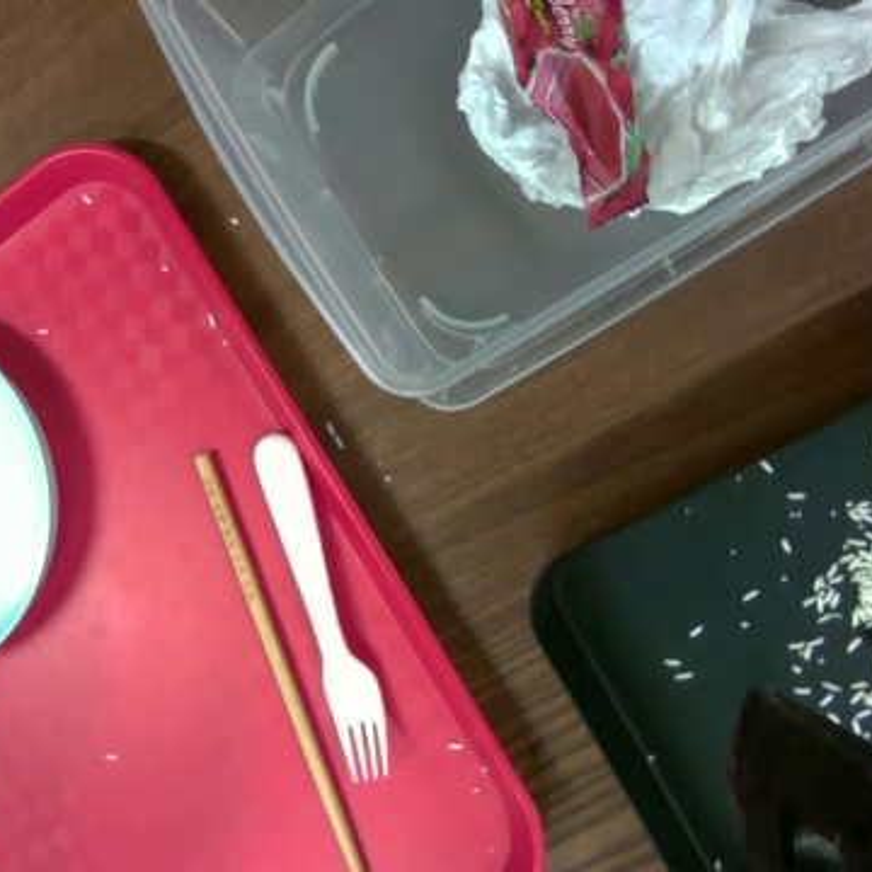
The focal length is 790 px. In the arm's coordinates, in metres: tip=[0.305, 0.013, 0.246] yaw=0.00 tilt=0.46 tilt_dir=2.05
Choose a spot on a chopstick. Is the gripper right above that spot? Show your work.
Chopstick: at (204, 459)
Going straight down, the gripper lands at: (485, 500)
Offset right in the picture ≈ -0.131 m
Offset up in the picture ≈ 0.016 m
Picture right, in the arm's axes = (cos(yaw), sin(yaw)) = (cos(0.00), sin(0.00)) = (1.000, 0.000)
Picture up, in the arm's axes = (-sin(yaw), cos(yaw)) = (0.000, 1.000)
Move = offset right * picture right + offset up * picture up = -0.131 * (1.000, 0.000) + 0.016 * (0.000, 1.000) = (-0.131, 0.016) m
New position = tip + move = (0.305, 0.013) + (-0.131, 0.016) = (0.174, 0.029) m
Length of the move = sqrt((-0.131)^2 + 0.016^2) = 0.132 m
Lined up (within 0.02 m)? 0.132 >= 0.02, so no
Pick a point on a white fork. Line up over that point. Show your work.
White fork: at (350, 686)
Going straight down, the gripper lands at: (485, 500)
Offset right in the picture ≈ -0.059 m
Offset up in the picture ≈ -0.085 m
Picture right, in the arm's axes = (cos(yaw), sin(yaw)) = (cos(0.00), sin(0.00)) = (1.000, 0.000)
Picture up, in the arm's axes = (-sin(yaw), cos(yaw)) = (0.000, 1.000)
Move = offset right * picture right + offset up * picture up = -0.059 * (1.000, 0.000) + (-0.085) * (0.000, 1.000) = (-0.059, -0.085) m
New position = tip + move = (0.305, 0.013) + (-0.059, -0.085) = (0.246, -0.072) m
Length of the move = sqrt((-0.059)^2 + (-0.085)^2) = 0.103 m
Lined up already (within 0.02 m)? 0.103 >= 0.02, so no
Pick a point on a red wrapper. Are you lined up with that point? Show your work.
Red wrapper: at (592, 64)
Going straight down, the gripper lands at: (485, 500)
Offset right in the picture ≈ 0.041 m
Offset up in the picture ≈ 0.169 m
Picture right, in the arm's axes = (cos(yaw), sin(yaw)) = (cos(0.00), sin(0.00)) = (1.000, 0.000)
Picture up, in the arm's axes = (-sin(yaw), cos(yaw)) = (0.000, 1.000)
Move = offset right * picture right + offset up * picture up = 0.041 * (1.000, 0.000) + 0.169 * (0.000, 1.000) = (0.041, 0.169) m
New position = tip + move = (0.305, 0.013) + (0.041, 0.169) = (0.346, 0.182) m
Length of the move = sqrt(0.041^2 + 0.169^2) = 0.174 m
Lined up (within 0.02 m)? 0.174 >= 0.02, so no
